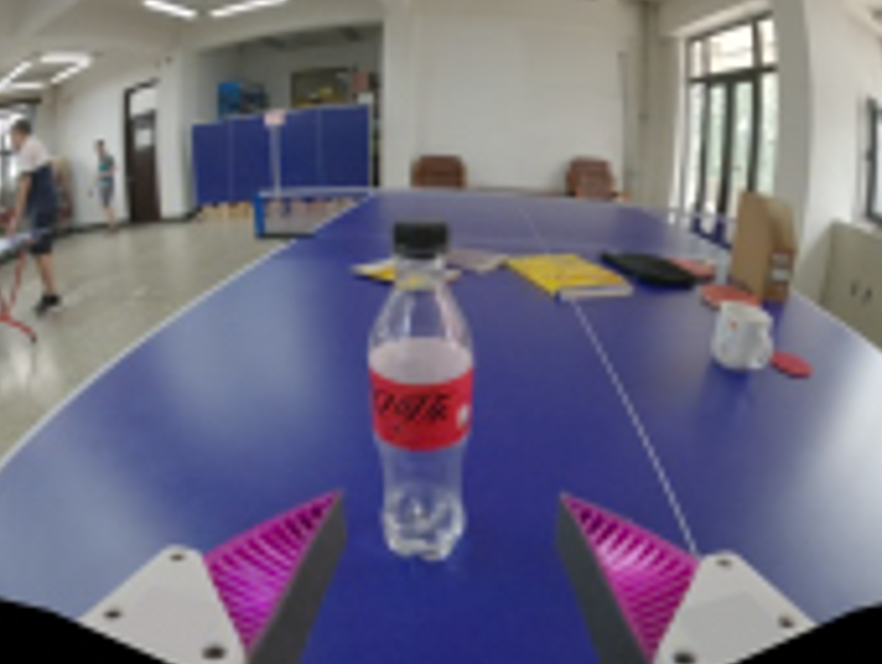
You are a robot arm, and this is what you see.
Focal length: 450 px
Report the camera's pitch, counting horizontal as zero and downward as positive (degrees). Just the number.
23
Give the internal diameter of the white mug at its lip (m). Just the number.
0.078
